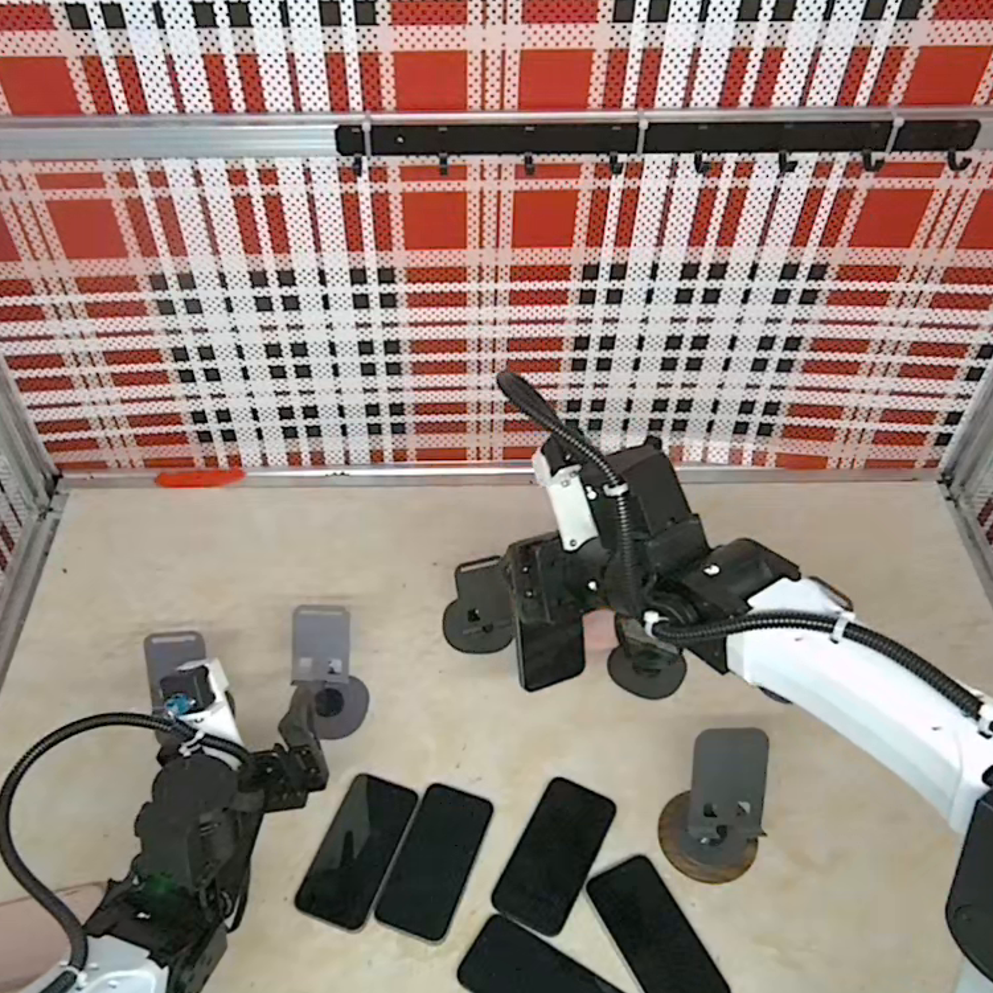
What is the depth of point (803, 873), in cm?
90.1
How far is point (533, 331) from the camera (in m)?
1.13
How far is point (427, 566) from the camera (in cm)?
113.2
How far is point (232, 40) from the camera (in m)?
0.86
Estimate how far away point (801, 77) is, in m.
0.89
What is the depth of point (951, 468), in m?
1.25
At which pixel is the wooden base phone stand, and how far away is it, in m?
(713, 831), 0.871 m
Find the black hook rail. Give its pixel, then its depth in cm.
(440, 142), 90.4 cm
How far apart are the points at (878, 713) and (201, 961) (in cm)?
45.7
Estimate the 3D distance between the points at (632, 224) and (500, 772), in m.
0.59
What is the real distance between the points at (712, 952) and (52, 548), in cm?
86.9
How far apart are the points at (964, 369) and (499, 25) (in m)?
0.69
